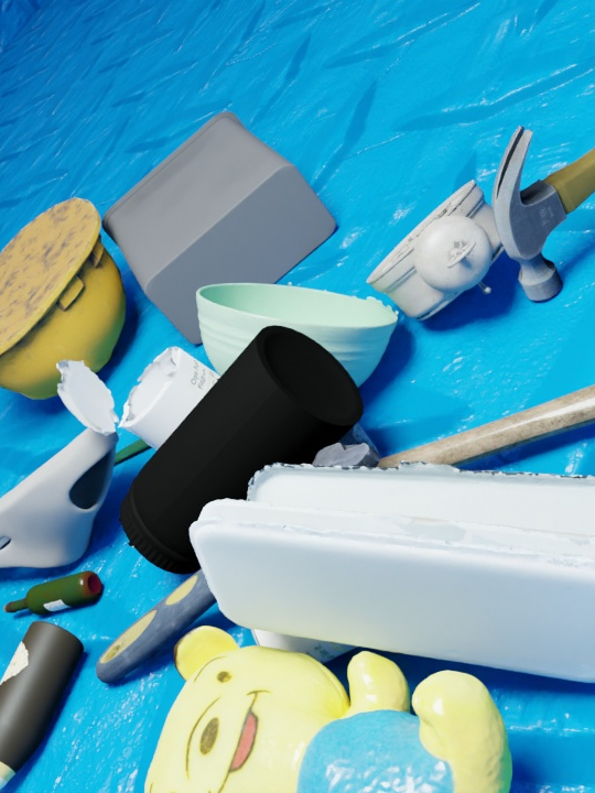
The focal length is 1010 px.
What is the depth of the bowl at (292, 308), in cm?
76.6
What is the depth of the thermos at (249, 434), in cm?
70.3
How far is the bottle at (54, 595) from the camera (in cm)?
83.4
